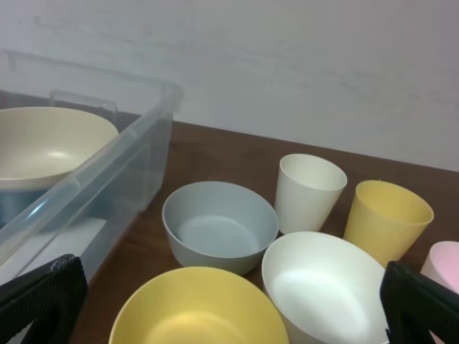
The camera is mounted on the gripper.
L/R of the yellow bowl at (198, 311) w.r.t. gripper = left
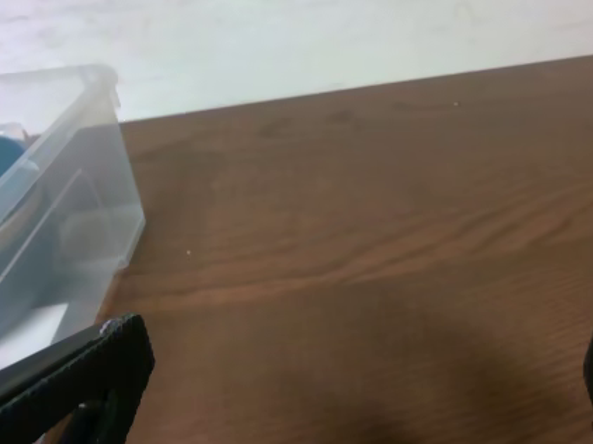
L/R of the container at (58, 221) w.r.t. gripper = left
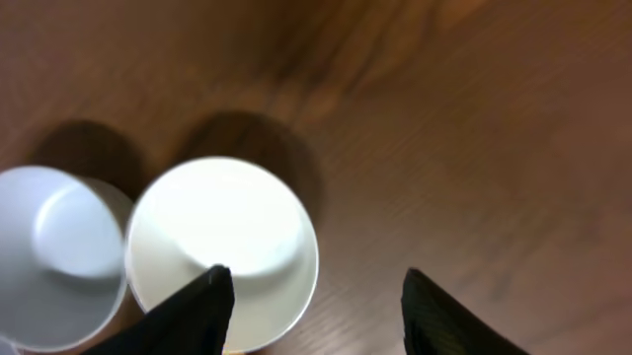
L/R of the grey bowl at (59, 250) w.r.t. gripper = left
